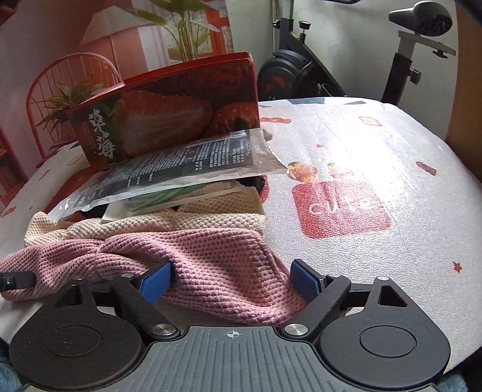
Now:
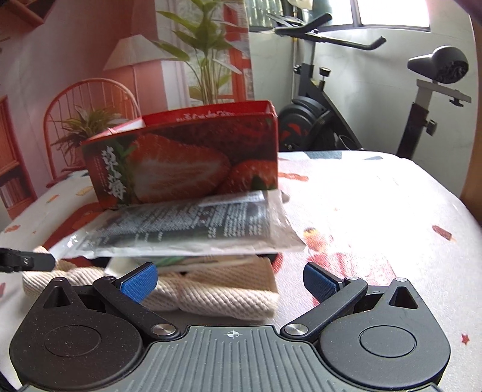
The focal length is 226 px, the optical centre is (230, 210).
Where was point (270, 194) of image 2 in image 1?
[252, 131]
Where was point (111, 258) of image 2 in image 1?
[106, 205]
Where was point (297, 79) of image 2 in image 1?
[277, 33]
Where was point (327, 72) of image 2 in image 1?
[307, 25]
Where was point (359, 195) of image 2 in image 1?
[342, 133]
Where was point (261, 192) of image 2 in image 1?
[243, 131]
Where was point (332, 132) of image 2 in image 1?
[316, 83]
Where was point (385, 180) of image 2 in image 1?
[368, 121]
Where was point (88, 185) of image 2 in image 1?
[77, 154]
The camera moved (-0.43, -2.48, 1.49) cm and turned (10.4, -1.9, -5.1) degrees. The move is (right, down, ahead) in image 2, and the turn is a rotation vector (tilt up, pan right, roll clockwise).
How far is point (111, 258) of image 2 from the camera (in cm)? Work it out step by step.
Match in image 1: (106, 205)
Lens distortion: too large to triangulate
Depth by eye ~ 19.9 cm
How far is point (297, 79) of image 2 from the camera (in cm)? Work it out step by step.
Match in image 1: (277, 33)
Lens distortion: too large to triangulate
Depth by eye ~ 123.1 cm
